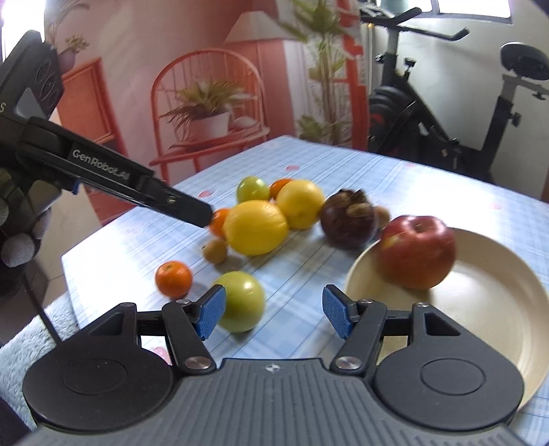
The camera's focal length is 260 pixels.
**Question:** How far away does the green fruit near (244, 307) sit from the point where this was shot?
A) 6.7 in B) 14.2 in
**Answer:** A

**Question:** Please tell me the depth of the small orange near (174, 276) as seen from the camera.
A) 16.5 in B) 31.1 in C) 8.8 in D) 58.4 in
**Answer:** C

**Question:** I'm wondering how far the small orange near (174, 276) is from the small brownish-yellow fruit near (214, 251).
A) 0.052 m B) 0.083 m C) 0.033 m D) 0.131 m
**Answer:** A

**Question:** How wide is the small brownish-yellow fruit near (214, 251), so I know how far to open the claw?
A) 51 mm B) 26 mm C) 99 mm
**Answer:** B

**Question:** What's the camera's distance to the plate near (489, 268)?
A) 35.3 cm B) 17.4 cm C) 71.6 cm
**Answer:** B

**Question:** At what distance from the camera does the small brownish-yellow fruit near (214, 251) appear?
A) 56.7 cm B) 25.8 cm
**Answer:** B

